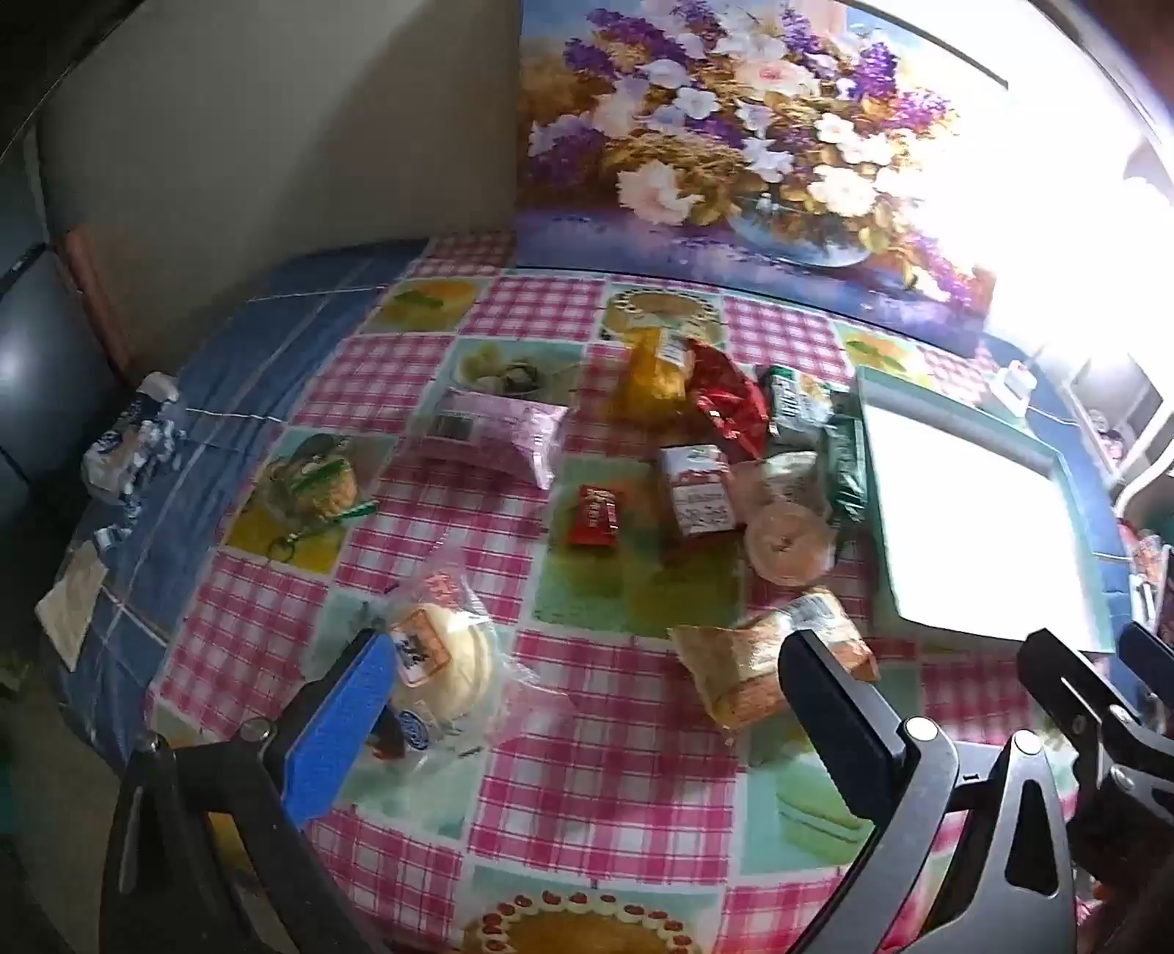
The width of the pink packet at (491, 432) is 5 cm.
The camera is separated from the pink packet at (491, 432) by 27 cm.
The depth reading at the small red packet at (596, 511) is 26 cm.
